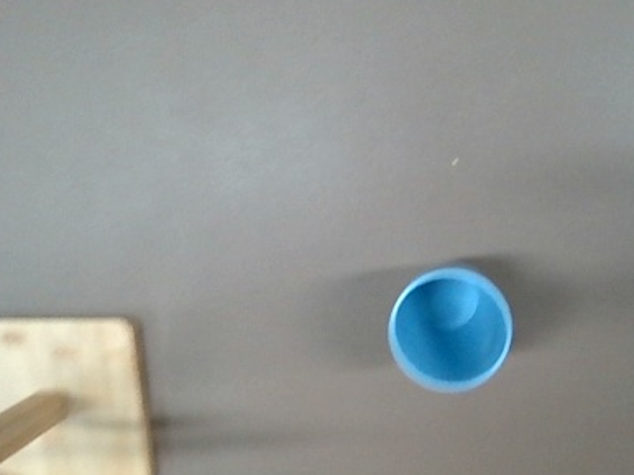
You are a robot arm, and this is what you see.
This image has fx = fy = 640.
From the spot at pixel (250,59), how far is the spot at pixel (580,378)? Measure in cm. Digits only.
36.2
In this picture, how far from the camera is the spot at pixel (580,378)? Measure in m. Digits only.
0.490
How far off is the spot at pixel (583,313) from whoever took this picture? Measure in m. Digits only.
0.484
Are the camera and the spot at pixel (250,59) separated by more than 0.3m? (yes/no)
yes
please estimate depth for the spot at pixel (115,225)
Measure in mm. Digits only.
545
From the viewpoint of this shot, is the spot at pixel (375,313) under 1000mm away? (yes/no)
yes
